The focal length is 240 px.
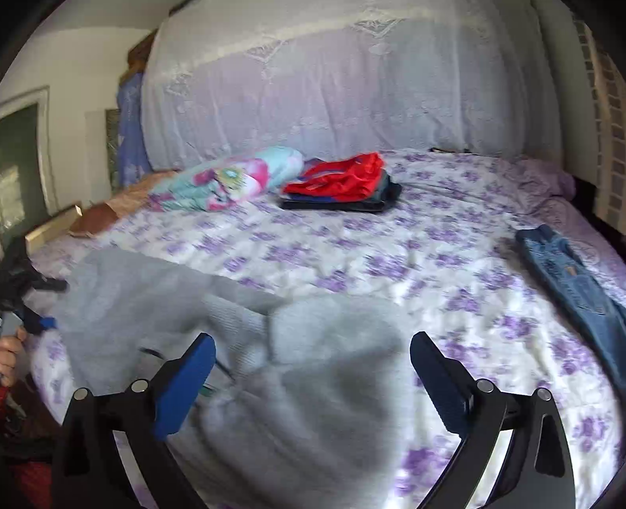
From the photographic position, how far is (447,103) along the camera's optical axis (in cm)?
57.7

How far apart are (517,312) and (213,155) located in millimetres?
1198

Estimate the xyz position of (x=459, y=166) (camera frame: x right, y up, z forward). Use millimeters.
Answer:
(450, 277, 617)

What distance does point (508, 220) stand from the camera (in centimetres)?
44.2

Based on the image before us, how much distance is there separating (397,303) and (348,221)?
0.837ft

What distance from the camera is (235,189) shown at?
59.2 centimetres

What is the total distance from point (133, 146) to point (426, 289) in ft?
5.787

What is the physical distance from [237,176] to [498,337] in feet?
2.105

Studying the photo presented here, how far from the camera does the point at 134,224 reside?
59.1cm

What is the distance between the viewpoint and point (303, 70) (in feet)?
2.388

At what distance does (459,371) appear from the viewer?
7.2 centimetres

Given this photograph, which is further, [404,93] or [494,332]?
[404,93]

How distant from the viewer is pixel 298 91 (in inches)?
30.54

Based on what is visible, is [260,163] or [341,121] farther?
[341,121]

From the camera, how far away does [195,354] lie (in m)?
0.090

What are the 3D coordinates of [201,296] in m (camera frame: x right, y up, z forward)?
(-0.113, -0.041, 0.225)
